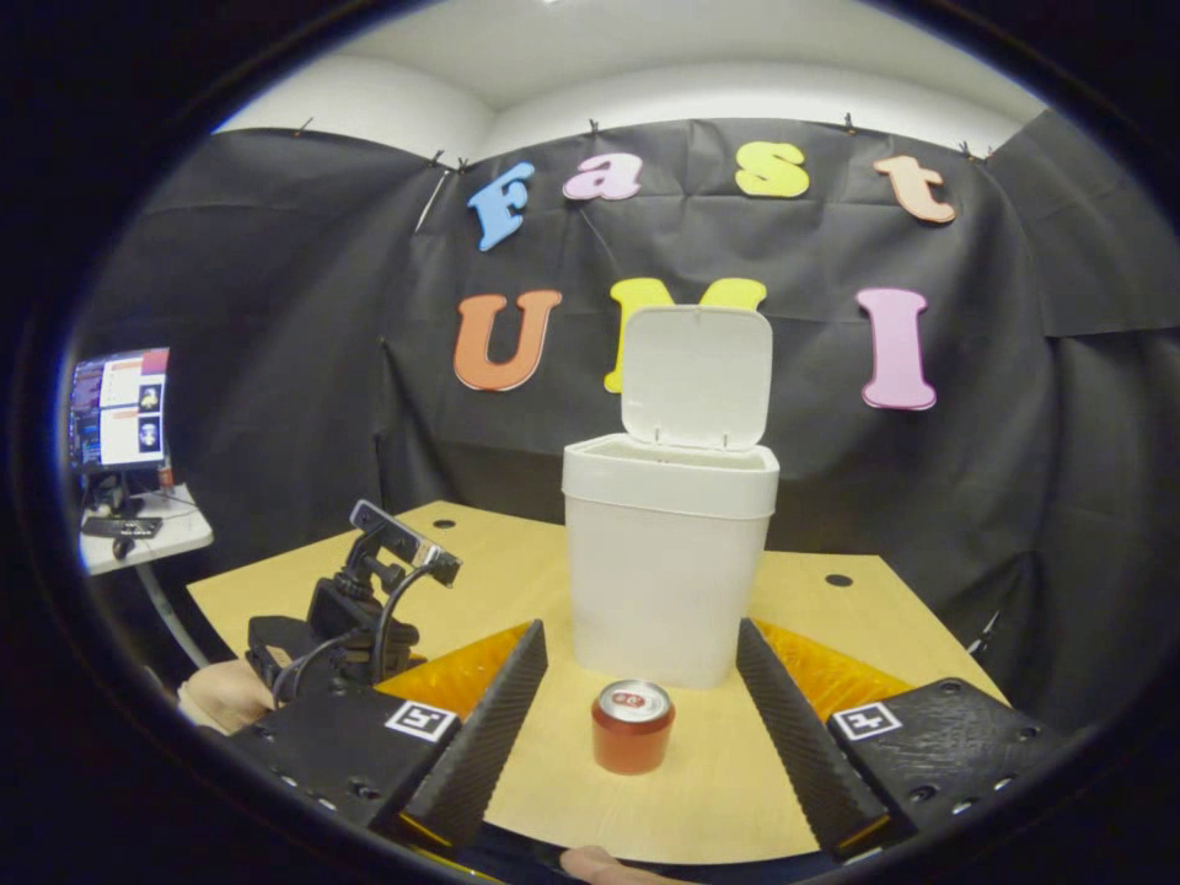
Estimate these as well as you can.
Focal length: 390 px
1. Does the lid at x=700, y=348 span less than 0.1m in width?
No.
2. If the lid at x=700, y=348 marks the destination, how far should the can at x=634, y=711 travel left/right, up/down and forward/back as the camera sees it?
0.08m to the right, 0.37m up, 0.26m forward.
